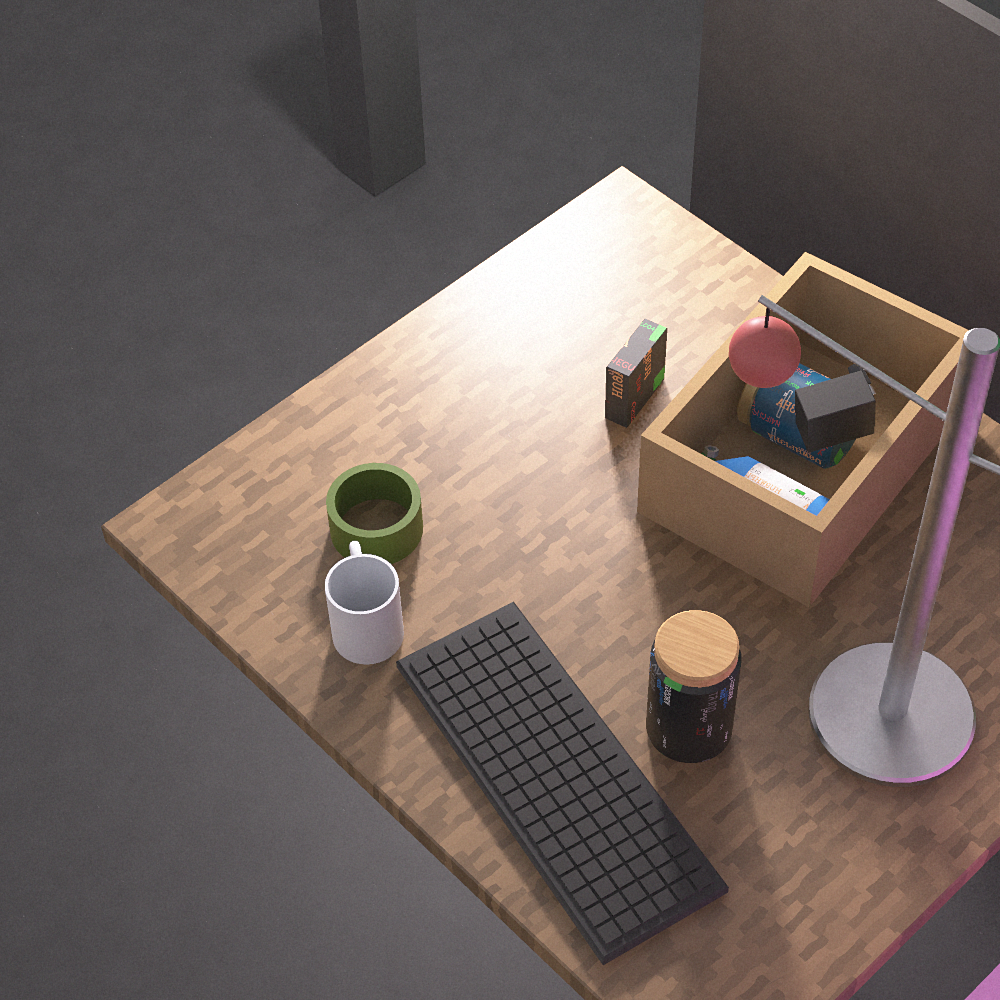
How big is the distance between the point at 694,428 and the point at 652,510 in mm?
91

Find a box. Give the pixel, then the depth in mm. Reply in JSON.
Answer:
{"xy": [835, 411], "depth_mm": 1947}

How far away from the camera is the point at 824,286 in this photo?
2.10 meters

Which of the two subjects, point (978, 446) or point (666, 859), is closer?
point (666, 859)

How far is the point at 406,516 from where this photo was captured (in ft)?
6.54

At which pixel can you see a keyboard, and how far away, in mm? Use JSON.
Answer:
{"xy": [562, 782], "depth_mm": 1843}

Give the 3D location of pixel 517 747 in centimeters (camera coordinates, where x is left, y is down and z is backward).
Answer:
(-1.6, 22.6, -186.9)

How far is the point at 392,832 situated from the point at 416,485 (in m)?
0.85

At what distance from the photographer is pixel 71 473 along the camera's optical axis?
312.5 centimetres

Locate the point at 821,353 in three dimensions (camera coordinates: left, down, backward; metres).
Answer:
(-0.340, -0.155, -2.171)

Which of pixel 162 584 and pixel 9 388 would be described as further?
pixel 9 388

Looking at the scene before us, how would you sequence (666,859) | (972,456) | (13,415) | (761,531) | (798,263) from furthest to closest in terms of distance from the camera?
(13,415) → (798,263) → (761,531) → (666,859) → (972,456)

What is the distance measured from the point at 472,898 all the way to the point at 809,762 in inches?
35.71

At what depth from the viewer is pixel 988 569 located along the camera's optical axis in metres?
2.00

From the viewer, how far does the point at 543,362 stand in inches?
85.68

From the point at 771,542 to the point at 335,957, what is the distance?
99.2 cm

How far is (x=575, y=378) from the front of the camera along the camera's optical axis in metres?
2.16

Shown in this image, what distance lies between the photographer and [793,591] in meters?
1.97

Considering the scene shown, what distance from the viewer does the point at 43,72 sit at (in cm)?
369.9
